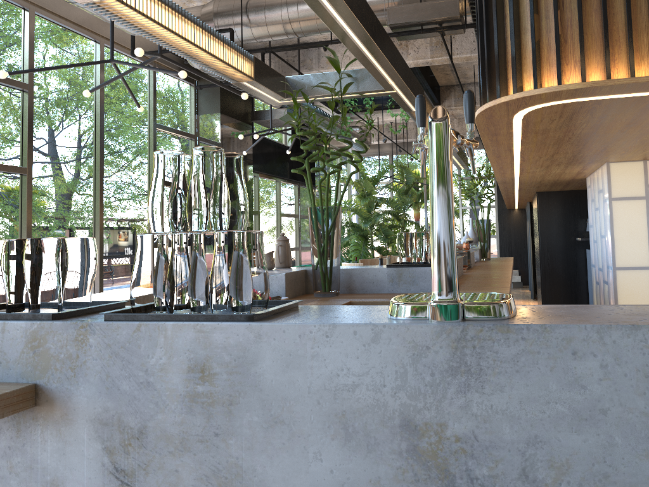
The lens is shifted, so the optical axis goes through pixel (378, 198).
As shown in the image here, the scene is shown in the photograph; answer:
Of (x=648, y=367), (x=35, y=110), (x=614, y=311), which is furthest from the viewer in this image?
(x=35, y=110)

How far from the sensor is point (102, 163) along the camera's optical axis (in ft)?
20.9

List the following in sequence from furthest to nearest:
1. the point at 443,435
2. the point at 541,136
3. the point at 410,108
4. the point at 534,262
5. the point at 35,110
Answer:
the point at 534,262
the point at 35,110
the point at 410,108
the point at 541,136
the point at 443,435

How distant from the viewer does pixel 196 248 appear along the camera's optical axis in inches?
54.5

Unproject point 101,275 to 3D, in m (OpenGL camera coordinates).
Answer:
(-3.08, -0.86, -6.28)

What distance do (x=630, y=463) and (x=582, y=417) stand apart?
11 centimetres

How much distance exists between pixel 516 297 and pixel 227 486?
11565mm

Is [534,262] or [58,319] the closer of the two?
[58,319]

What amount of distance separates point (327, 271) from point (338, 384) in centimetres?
200

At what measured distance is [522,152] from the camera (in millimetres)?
4519

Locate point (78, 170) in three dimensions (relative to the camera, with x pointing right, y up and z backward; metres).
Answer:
(-3.24, 0.31, -6.10)

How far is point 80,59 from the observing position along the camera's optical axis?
6.20 m

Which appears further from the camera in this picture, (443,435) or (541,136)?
(541,136)

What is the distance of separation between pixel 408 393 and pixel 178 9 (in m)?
2.10

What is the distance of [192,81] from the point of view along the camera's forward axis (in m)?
8.25

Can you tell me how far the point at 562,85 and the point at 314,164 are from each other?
978cm

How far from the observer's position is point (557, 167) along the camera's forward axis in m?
5.66

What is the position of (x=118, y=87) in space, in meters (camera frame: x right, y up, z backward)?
(-3.13, 1.34, -6.77)

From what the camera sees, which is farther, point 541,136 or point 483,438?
point 541,136

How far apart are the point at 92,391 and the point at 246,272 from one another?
18.3 inches

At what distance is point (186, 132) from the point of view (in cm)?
803

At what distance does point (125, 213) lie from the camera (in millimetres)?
6802

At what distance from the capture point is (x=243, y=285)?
133 cm
